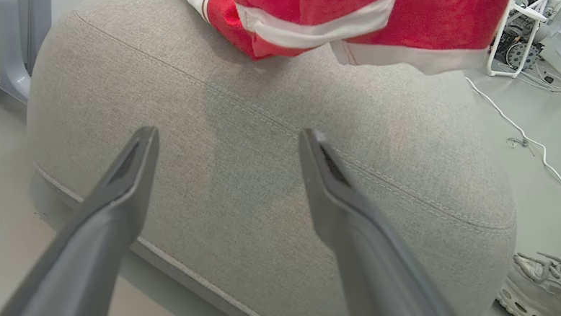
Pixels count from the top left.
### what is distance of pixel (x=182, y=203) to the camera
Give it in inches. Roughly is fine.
14 in

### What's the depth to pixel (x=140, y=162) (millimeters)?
87 mm

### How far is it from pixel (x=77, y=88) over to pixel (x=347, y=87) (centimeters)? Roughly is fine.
28 cm

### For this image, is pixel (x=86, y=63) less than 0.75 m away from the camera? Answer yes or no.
Yes

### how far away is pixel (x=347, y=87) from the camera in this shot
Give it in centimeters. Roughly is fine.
37 cm

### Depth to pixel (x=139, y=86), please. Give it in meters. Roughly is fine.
0.32 m

